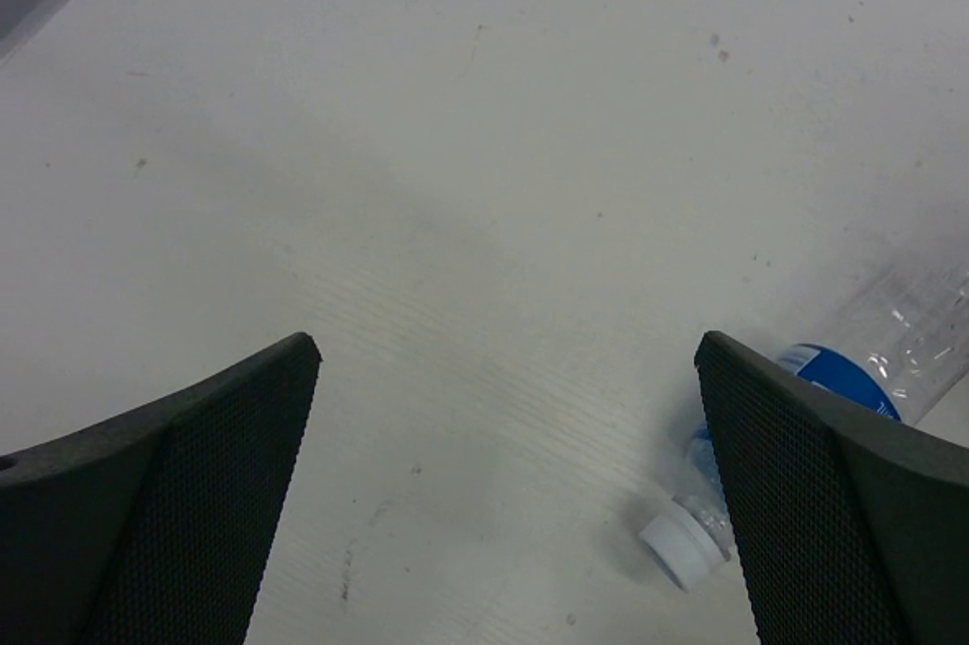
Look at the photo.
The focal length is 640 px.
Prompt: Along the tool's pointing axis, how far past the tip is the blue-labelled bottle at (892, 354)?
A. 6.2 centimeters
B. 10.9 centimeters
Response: B

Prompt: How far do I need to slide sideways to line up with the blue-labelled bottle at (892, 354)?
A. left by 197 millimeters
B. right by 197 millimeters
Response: B

